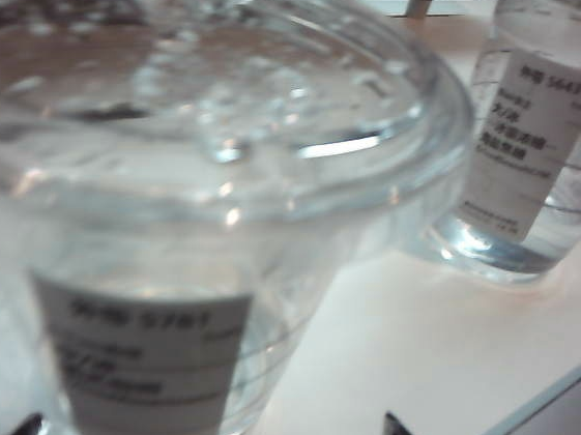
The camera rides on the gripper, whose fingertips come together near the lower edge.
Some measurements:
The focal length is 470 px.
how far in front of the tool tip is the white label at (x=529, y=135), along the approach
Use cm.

10.5 centimeters

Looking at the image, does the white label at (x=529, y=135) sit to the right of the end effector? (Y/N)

Y

